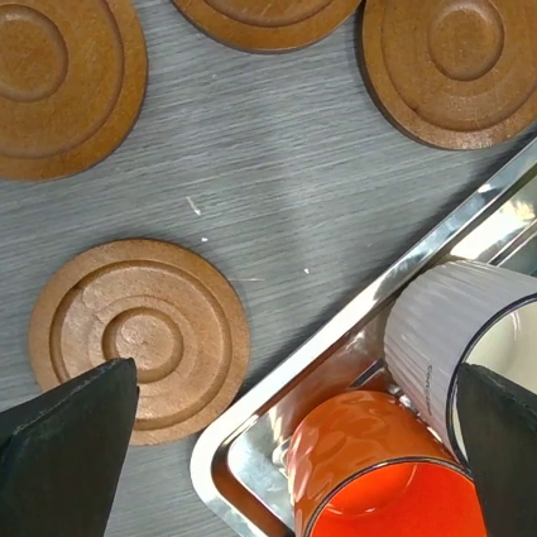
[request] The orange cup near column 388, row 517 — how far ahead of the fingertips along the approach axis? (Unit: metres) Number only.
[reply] 0.023
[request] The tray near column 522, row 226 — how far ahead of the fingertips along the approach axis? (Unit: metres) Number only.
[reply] 0.148
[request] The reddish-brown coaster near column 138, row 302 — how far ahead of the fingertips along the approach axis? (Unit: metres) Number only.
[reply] 0.097
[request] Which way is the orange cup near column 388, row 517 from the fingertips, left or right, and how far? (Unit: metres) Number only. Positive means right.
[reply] 0.050
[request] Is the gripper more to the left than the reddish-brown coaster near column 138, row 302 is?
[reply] no
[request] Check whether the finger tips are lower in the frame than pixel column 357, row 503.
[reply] no
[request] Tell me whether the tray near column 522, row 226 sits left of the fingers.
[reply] no
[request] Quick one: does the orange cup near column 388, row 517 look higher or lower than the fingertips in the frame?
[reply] lower
